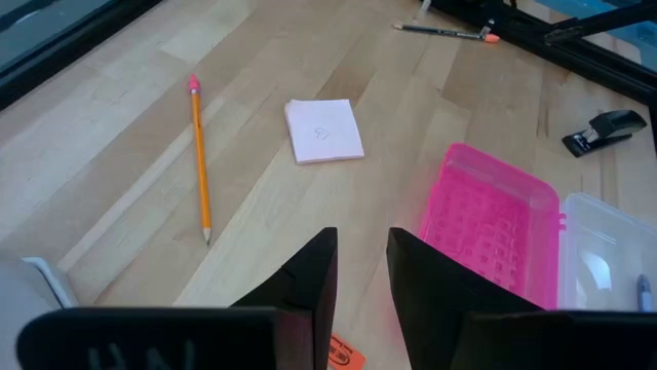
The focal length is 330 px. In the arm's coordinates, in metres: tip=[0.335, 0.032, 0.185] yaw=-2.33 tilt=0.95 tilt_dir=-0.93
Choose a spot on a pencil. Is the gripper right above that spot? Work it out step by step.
Pencil: pixel (195, 86)
Where the gripper would land: (289, 339)
Offset right in the picture: about -0.124 m
Offset up in the picture: about 0.249 m
Picture right, in the arm's axes = (cos(yaw), sin(yaw)) = (cos(-2.33), sin(-2.33)) = (-0.688, -0.725)
Picture up, in the arm's axes = (-sin(yaw), cos(yaw)) = (0.725, -0.688)
Move = offset right * picture right + offset up * picture up = -0.124 * (-0.688, -0.725) + 0.249 * (0.725, -0.688) = (0.266, -0.081) m
Goal = tip + move = (0.335, 0.032) + (0.266, -0.081) = (0.601, -0.049) m
Length of the move = sqrt(0.266^2 + (-0.081)^2) = 0.278 m
Lined up (within 0.02 m)? 0.278 >= 0.02, so no
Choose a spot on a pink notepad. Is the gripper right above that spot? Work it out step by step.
Pink notepad: pixel (322, 126)
Where the gripper would land: (289, 339)
Offset right in the picture: about 0.020 m
Offset up in the picture: about 0.215 m
Picture right, in the arm's axes = (cos(yaw), sin(yaw)) = (cos(-2.33), sin(-2.33)) = (-0.688, -0.725)
Picture up, in the arm's axes = (-sin(yaw), cos(yaw)) = (0.725, -0.688)
Move = offset right * picture right + offset up * picture up = 0.020 * (-0.688, -0.725) + 0.215 * (0.725, -0.688) = (0.142, -0.162) m
Goal = tip + move = (0.335, 0.032) + (0.142, -0.162) = (0.477, -0.130) m
Length of the move = sqrt(0.142^2 + (-0.162)^2) = 0.215 m
Lined up (within 0.02 m)? 0.215 >= 0.02, so no
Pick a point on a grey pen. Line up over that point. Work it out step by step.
Grey pen: pixel (642, 283)
Where the gripper would land: (289, 339)
Offset right in the picture: about 0.377 m
Offset up in the picture: about 0.064 m
Picture right, in the arm's axes = (cos(yaw), sin(yaw)) = (cos(-2.33), sin(-2.33)) = (-0.688, -0.725)
Picture up, in the arm's axes = (-sin(yaw), cos(yaw)) = (0.725, -0.688)
Move = offset right * picture right + offset up * picture up = 0.377 * (-0.688, -0.725) + 0.064 * (0.725, -0.688) = (-0.213, -0.317) m
Goal = tip + move = (0.335, 0.032) + (-0.213, -0.317) = (0.122, -0.285) m
Length of the move = sqrt((-0.213)^2 + (-0.317)^2) = 0.382 m
Lined up to begin with (within 0.02 m)? 0.382 >= 0.02, so no
